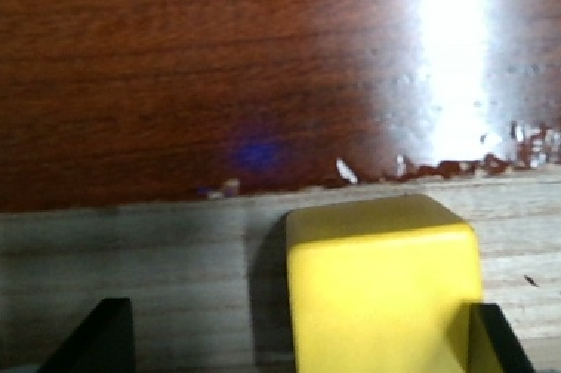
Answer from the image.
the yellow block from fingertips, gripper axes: 0.8 in right, 0.8 in up, 0.7 in back
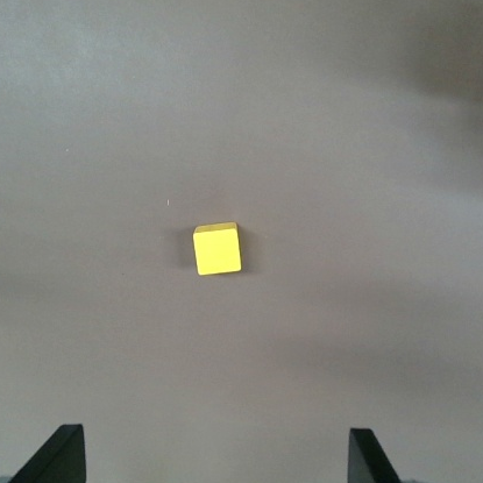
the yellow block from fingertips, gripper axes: 1.0 in left, 2.3 in up, 13.8 in forward
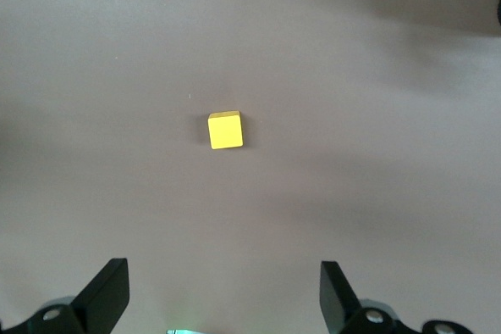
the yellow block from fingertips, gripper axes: 0.9 in left, 2.4 in up, 13.7 in forward
